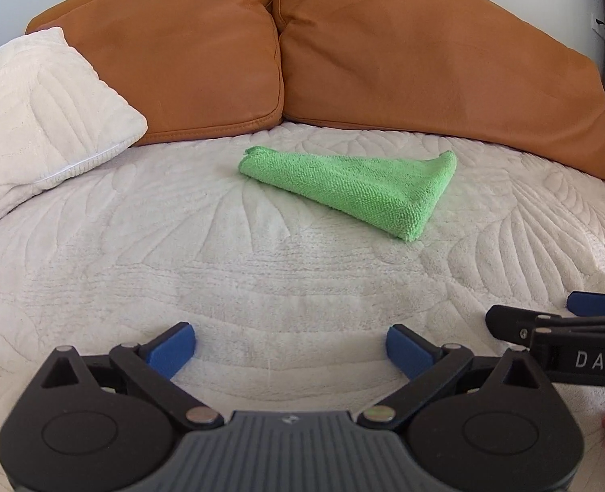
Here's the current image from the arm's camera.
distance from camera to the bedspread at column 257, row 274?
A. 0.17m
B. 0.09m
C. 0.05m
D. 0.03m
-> A. 0.17m
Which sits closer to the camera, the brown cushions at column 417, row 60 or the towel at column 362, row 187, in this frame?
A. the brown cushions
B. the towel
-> B. the towel
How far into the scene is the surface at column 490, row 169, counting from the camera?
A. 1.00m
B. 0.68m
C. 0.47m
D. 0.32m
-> D. 0.32m
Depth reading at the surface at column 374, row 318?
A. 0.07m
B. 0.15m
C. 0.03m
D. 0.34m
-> B. 0.15m
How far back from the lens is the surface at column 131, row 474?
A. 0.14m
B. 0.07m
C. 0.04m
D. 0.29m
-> C. 0.04m
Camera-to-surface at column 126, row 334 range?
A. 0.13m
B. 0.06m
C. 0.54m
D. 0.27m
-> A. 0.13m
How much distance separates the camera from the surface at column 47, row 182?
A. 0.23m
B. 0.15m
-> A. 0.23m
